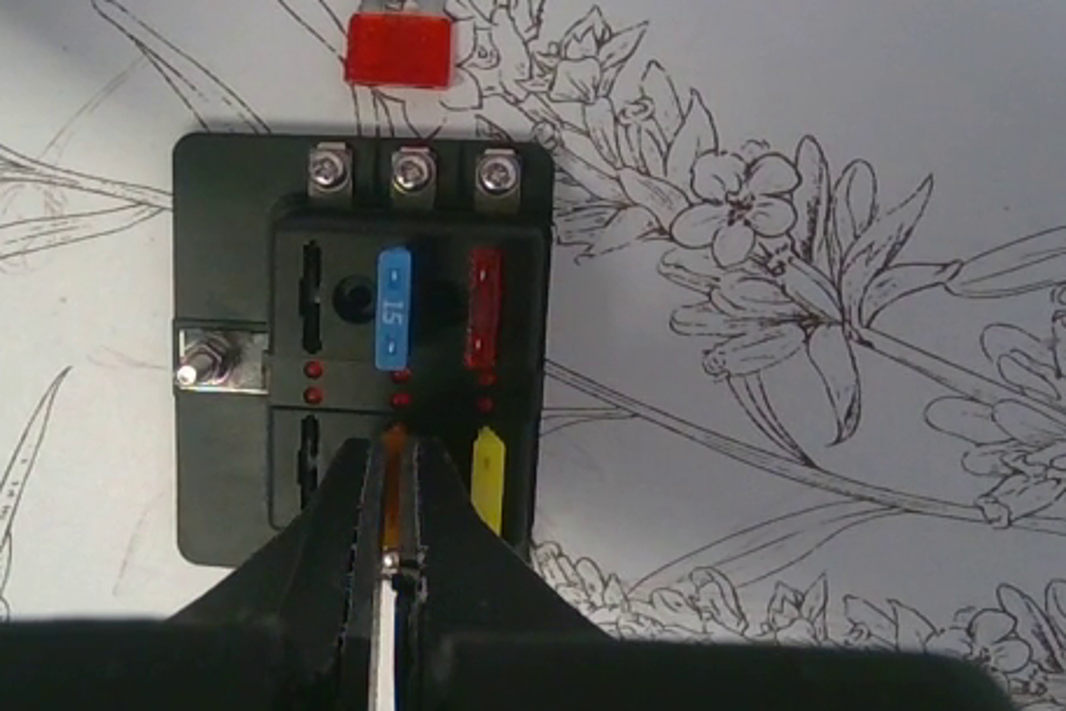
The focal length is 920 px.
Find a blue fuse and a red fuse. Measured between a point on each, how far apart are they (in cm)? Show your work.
Blue fuse: at (390, 334), depth: about 14.8 cm
Red fuse: at (397, 45), depth: about 16.6 cm
Difference across the image: about 5.3 cm
Depth difference = 16.6 - 14.8 = 1.8 cm
Distance = sqrt(difference across the image^2 + depth difference^2) = sqrt(5.3^2 + 1.8^2) = 5.6 cm
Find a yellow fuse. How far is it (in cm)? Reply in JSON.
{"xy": [491, 451], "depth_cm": 15.6}
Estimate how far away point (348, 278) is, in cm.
16.0
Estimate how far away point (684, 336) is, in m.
0.172
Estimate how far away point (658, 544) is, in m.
0.179
